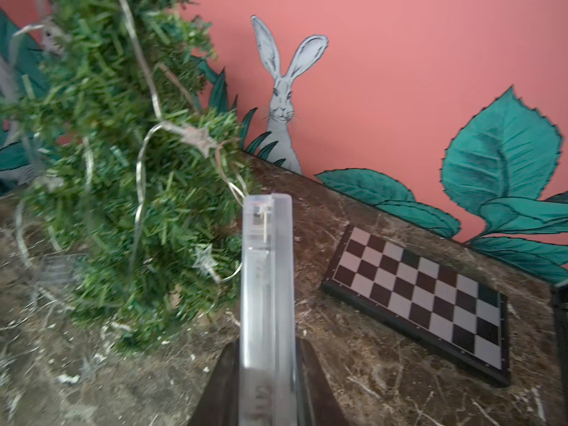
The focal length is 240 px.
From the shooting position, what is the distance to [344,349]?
38.7cm

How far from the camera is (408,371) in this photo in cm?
37.8

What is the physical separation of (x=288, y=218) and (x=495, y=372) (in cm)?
45.7

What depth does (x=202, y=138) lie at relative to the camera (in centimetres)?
17.1

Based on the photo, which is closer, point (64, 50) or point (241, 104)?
point (64, 50)

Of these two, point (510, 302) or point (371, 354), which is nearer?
point (371, 354)

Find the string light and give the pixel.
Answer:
[140,175]

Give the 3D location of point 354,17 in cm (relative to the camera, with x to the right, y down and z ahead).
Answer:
(11.5, -30.5, 41.9)

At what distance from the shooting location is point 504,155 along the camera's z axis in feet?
1.449

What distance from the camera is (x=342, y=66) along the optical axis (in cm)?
47.1

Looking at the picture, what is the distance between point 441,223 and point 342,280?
29.7 cm

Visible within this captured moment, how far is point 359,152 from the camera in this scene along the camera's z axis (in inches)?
21.98

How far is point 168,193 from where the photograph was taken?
16.4 centimetres

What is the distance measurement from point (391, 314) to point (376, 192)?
28.3cm

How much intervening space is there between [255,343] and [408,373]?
1.318 feet

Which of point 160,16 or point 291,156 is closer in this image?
point 160,16

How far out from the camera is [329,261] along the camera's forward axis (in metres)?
0.483

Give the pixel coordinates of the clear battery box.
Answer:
(267,258)

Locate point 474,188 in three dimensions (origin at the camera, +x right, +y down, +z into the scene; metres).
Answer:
(0.362, -0.043, 0.495)
